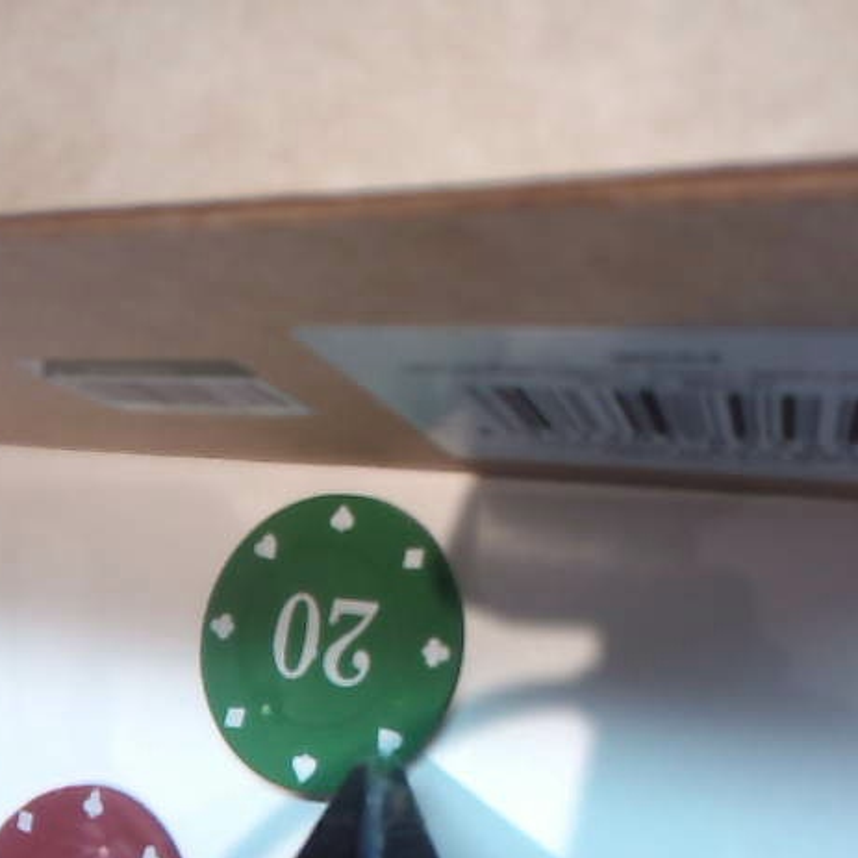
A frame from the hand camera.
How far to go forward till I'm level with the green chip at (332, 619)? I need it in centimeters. Around 2.2 centimeters
